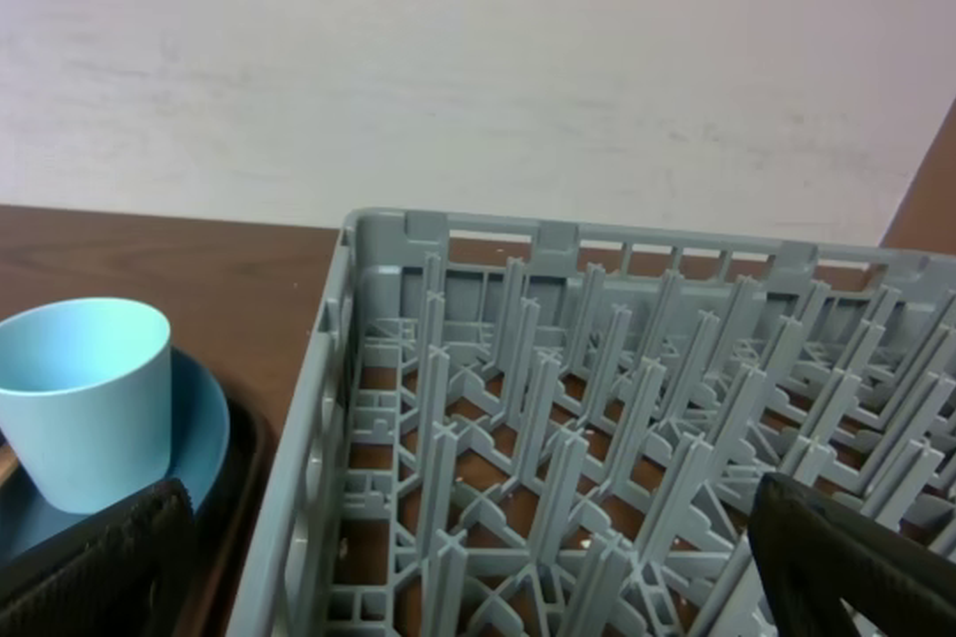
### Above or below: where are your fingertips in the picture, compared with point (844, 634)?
above

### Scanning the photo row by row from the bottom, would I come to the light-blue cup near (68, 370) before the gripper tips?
no

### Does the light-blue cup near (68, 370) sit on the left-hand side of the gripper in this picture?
yes

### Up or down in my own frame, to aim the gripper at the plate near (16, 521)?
down

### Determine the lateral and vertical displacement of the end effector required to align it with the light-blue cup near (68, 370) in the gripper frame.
left 7.6 inches / down 2.7 inches

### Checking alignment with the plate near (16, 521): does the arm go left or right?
left

